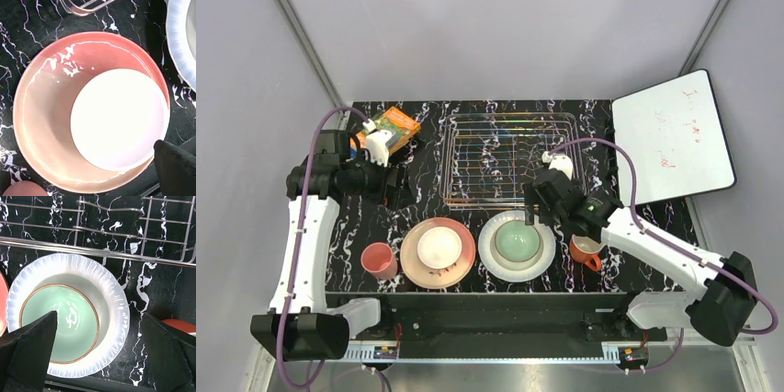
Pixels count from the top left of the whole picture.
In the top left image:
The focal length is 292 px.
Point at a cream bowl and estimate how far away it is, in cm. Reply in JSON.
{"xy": [118, 118], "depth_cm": 33.7}
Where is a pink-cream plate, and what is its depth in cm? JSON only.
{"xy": [44, 118], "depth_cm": 36.5}
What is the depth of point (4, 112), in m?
0.362
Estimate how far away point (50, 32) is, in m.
0.363
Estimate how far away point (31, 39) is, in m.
0.359
